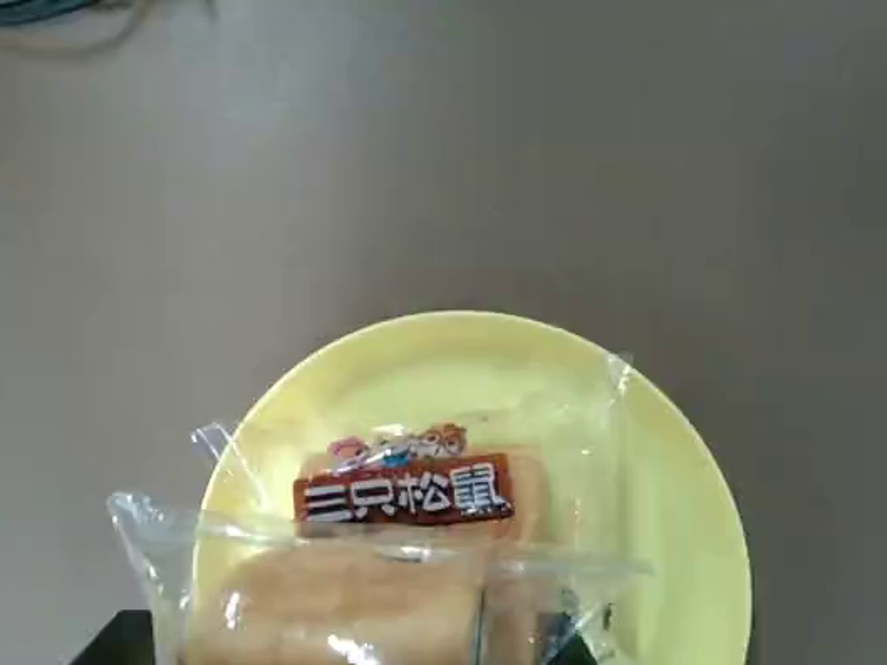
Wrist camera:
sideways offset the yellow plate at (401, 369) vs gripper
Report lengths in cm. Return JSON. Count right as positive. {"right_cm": 1.3}
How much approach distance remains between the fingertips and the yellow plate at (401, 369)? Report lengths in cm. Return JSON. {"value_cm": 8.4}
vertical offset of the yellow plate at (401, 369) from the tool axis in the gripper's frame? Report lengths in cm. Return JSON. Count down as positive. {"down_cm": -5.5}
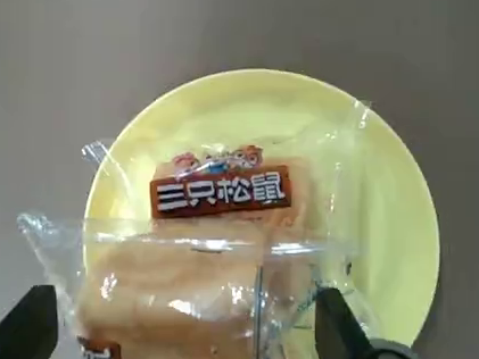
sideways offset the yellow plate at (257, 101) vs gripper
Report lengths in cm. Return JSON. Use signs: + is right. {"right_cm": 3.1}
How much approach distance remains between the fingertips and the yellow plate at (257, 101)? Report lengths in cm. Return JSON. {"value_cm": 9.1}
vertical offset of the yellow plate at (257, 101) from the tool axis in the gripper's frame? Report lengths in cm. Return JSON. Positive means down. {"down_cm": -6.6}
